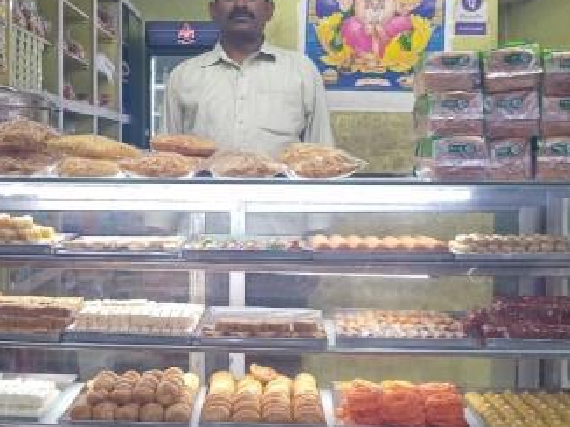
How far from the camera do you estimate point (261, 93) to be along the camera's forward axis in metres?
3.65

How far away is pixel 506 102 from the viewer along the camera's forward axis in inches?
101

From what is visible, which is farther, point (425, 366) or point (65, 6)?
point (65, 6)

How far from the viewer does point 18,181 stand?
95.6 inches

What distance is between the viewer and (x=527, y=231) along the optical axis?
9.36 ft

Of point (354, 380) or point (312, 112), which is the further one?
point (312, 112)

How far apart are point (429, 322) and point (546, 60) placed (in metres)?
0.88

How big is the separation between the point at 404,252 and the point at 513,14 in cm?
897

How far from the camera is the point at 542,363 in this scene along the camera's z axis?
2938 millimetres

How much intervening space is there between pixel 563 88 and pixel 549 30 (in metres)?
7.48

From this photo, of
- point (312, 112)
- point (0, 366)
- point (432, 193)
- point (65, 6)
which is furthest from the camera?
point (65, 6)

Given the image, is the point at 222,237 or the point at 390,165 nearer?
the point at 222,237

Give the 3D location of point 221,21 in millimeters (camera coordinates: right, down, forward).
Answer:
(-279, -838, 3577)

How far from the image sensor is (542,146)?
8.31 ft

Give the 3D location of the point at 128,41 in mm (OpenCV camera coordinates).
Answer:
(-1957, -2158, 10156)

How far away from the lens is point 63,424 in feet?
8.29

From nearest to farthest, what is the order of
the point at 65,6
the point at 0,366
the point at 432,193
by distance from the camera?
the point at 432,193 → the point at 0,366 → the point at 65,6

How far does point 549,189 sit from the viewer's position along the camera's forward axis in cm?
242

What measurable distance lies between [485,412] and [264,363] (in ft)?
2.40

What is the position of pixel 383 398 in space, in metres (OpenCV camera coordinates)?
(0.30, 0.57, 2.62)

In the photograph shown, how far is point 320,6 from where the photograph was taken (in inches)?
159

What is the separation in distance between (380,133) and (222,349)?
192cm

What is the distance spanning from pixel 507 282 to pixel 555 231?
0.75 ft
